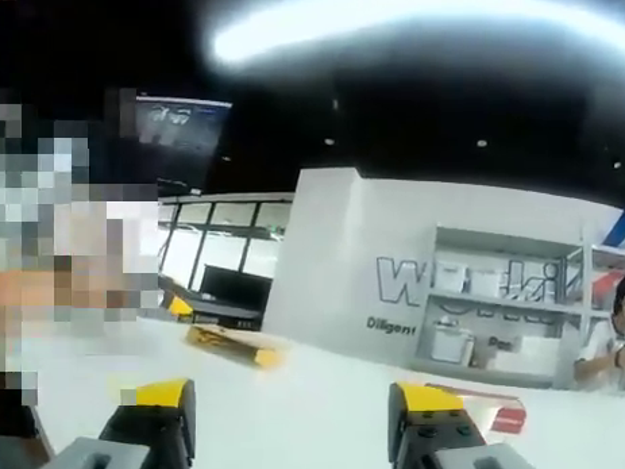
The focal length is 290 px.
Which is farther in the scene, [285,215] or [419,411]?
[285,215]

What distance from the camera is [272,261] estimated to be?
3.985 m

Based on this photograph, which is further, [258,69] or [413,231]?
[413,231]

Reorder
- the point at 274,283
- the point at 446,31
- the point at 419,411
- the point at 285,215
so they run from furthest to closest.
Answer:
the point at 285,215, the point at 274,283, the point at 446,31, the point at 419,411

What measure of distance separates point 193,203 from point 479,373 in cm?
524.4

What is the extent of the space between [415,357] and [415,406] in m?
2.264

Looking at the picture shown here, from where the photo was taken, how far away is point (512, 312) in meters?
2.131

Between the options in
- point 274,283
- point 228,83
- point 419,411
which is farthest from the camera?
point 274,283

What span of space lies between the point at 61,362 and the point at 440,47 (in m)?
2.452

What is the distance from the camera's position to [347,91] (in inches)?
90.03

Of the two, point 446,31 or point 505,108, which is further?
point 505,108

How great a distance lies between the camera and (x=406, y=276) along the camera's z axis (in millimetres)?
2707

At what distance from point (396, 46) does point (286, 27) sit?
0.838m

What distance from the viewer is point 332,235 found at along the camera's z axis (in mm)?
2976

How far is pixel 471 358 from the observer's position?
179.8cm

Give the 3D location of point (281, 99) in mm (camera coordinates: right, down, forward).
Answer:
(-281, -1305, 2518)

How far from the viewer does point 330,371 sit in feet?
2.394

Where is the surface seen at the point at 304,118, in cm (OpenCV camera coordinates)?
(-6.9, -117.6, 271.8)

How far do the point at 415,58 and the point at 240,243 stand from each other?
3520 mm

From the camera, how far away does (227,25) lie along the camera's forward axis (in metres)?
1.671

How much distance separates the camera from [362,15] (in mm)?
1310

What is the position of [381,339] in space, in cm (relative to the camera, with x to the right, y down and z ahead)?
(67.7, 100.8, 257.1)

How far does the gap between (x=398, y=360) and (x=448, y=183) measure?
193.3cm
